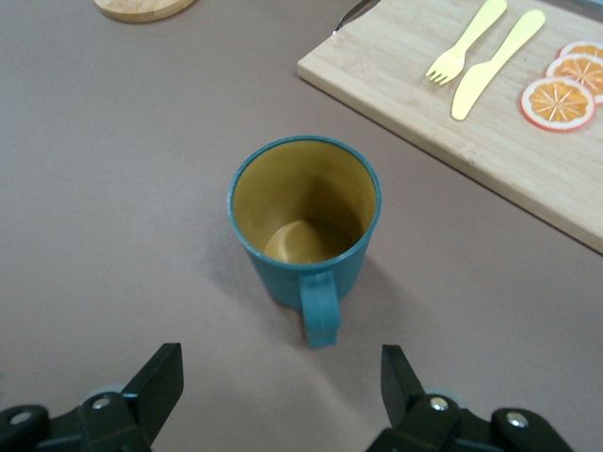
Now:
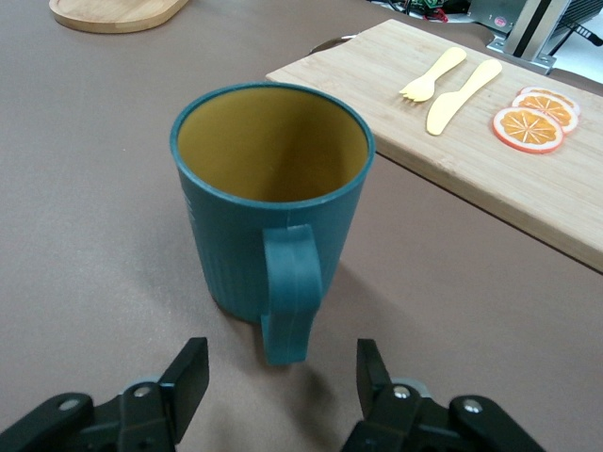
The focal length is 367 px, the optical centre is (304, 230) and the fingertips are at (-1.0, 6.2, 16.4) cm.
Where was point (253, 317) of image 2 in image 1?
[298, 307]
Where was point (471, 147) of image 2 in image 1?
[494, 130]
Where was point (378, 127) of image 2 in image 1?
[403, 116]
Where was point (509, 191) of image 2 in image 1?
[524, 180]
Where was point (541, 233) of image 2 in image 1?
[550, 218]
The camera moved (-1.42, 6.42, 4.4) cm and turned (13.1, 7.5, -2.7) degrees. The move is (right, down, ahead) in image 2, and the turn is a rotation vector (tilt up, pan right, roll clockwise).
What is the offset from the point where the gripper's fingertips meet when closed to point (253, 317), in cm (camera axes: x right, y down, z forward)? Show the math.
Match in image 1: (298, 307)
Lens distortion: small
Without the rotation = (298, 307) rotated by (-13.1, -7.5, 2.7) degrees = (241, 401)
Disparity in y = 401 − 317 = 84 px
Pixels from centre = 401 − 230 = 171 px
Depth = (focal length × move down − pixels from centre × move ahead) / disparity = (367 × 6.42 − 171 × 4.4) / 84 = (2356.14 − 752.4) / 84 = 1603.74 / 84 = 19.1 cm
Right of the camera = (x − centre x) × depth / focal length = (253 − 304) × 19.1 / 367 = -2.7 cm
Down from the camera = (y − centre y) × depth / focal length = (317 − 230) × 19.1 / 367 = 4.5 cm
Offset = (right, down, depth) − fingertips = (-2.7, 4.5, 19.1) − (-1.0, 6.2, 16.4) = (-1.7, -1.7, 2.7) cm
Is that point where the fingertips would close? no
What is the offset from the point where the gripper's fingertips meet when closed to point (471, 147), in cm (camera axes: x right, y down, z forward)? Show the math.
Match in image 1: (494, 130)
Lens distortion: small
Without the rotation = (494, 130) rotated by (-13.1, -7.5, 2.7) degrees = (434, 226)
Disparity in y = 226 − 147 = 79 px
Pixels from centre = 226 − 230 = -4 px
Depth = (focal length × move down − pixels from centre × move ahead) / disparity = (367 × 6.42 − (-4) × 4.4) / 79 = (2356.14 − (-17.6)) / 79 = 2373.74 / 79 = 30.0 cm
Right of the camera = (x − centre x) × depth / focal length = (471 − 304) × 30.0 / 367 = 13.7 cm
Down from the camera = (y − centre y) × depth / focal length = (147 − 230) × 30.0 / 367 = -6.8 cm
Offset = (right, down, depth) − fingertips = (13.7, -6.8, 30.0) − (-1.0, 6.2, 16.4) = (14.7, -13.0, 13.6) cm
Is that point where the fingertips would close? no
